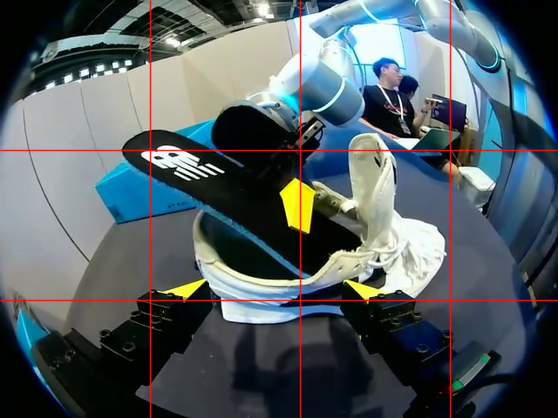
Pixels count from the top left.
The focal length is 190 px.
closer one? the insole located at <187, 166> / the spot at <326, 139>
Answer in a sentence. The insole located at <187, 166> is in front.
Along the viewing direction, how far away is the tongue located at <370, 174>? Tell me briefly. 12.9 cm, roughly.
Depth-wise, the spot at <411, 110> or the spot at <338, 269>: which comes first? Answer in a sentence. The spot at <338, 269> is nearer.
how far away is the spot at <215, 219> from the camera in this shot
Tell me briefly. 15.4 cm.
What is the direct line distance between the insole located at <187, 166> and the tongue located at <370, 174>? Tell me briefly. Around 13.4 cm, point to point.
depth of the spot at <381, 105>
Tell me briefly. Estimated at 101.9 cm.
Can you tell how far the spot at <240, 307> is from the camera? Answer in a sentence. It's 16.9 cm away.
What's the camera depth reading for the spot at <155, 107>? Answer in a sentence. It's 169.7 cm away.
